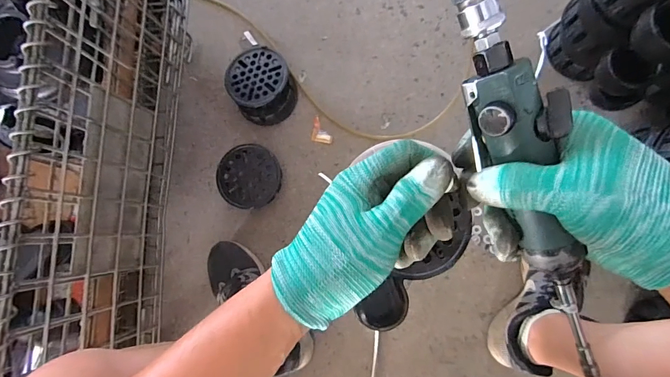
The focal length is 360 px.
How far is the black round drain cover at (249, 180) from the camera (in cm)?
75.3
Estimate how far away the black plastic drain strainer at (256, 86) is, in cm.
76.2
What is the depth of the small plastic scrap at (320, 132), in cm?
76.7
